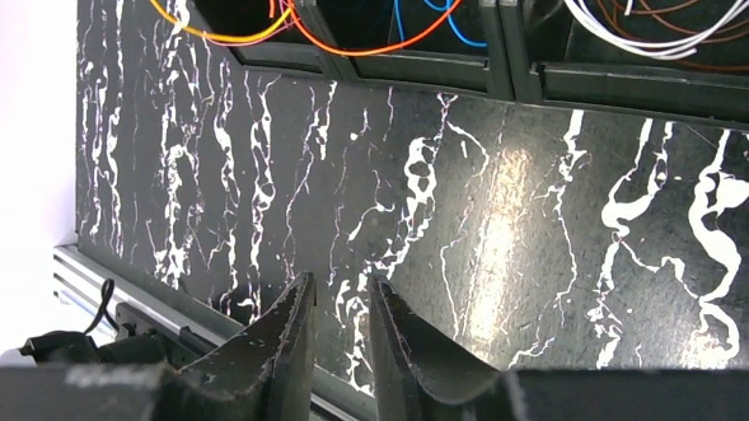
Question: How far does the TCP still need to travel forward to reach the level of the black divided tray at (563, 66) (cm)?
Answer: Around 12.7 centimetres.

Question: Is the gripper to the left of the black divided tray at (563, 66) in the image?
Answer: Yes.

